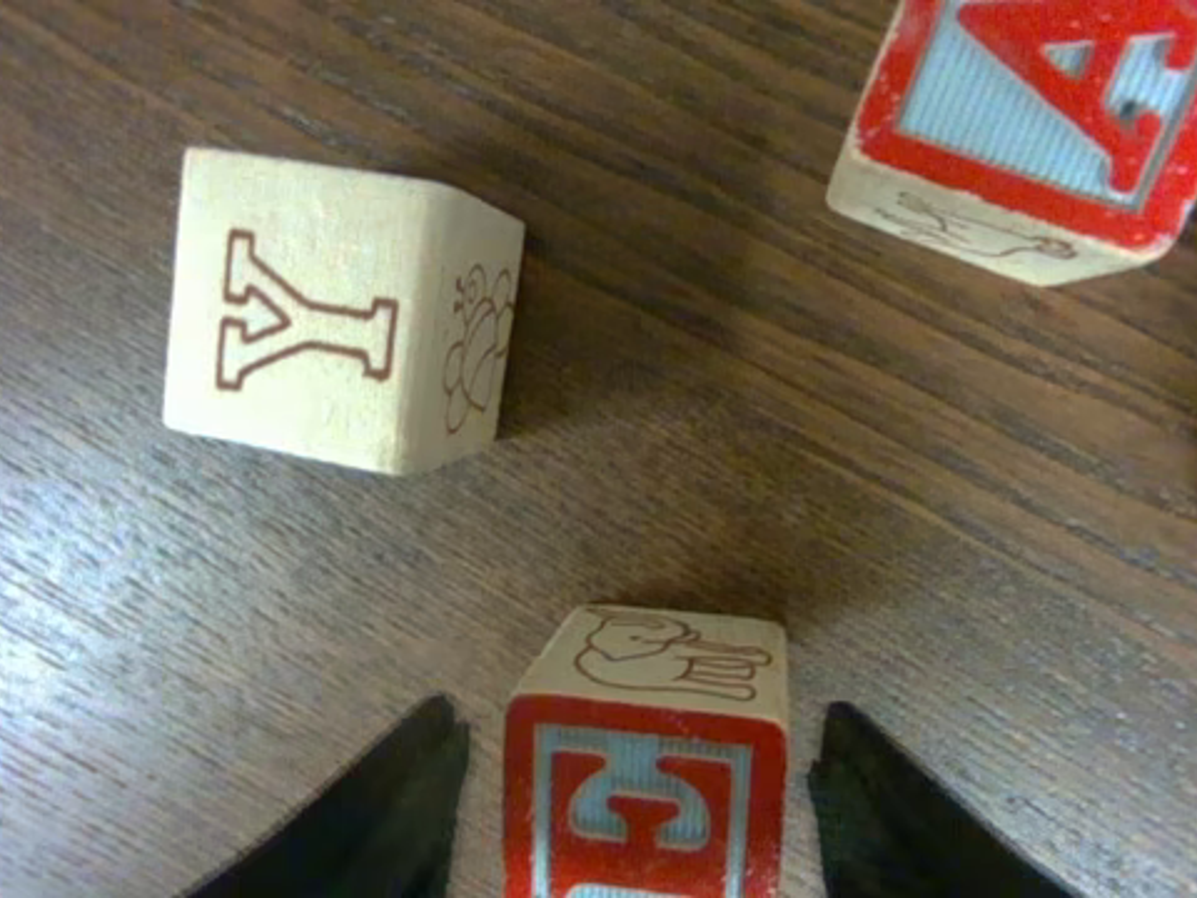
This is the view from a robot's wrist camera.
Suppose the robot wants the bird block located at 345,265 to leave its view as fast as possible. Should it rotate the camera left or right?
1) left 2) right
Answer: 2) right
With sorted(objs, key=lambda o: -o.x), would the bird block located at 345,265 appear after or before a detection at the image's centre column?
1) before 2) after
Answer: 2) after
